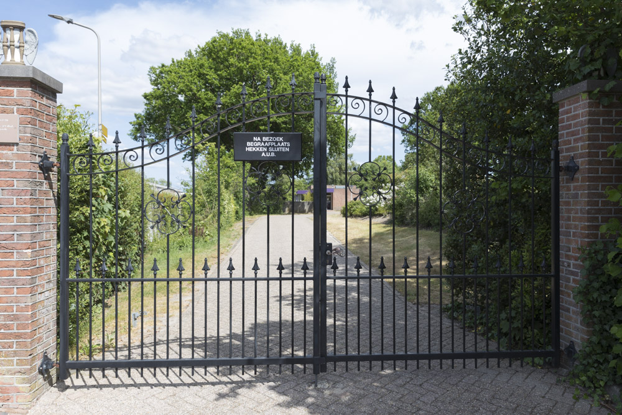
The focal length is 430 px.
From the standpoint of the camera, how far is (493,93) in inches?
227

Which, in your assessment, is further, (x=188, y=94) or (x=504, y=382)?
(x=188, y=94)

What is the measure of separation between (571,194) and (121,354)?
5352mm

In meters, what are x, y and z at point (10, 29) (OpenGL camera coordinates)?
(-2.83, 1.68, -4.07)

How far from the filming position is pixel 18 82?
393 centimetres

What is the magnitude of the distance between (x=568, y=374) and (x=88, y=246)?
19.4 ft

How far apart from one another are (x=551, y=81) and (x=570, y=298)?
263cm

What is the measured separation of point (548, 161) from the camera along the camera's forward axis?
15.4 feet

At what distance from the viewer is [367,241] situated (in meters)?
17.6

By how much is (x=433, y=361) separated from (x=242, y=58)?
83.5ft

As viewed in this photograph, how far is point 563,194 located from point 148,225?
10.2 meters

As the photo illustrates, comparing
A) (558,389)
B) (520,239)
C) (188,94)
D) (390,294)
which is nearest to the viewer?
(558,389)

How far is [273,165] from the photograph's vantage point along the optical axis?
455 cm

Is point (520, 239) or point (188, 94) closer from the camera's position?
point (520, 239)

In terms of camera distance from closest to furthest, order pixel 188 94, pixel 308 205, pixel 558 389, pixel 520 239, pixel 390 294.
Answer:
pixel 558 389
pixel 520 239
pixel 390 294
pixel 188 94
pixel 308 205

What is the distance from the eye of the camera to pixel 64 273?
429 centimetres

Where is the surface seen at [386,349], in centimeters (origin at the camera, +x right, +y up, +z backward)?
(94, -178, -539)

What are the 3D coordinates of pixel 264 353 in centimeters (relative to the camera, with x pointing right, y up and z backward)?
(-57, -179, -529)

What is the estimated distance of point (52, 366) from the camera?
4.22 meters

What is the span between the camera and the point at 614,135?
4289 millimetres

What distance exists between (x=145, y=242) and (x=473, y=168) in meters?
7.99

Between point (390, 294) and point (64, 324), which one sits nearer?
point (64, 324)

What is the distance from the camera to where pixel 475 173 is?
6176 millimetres
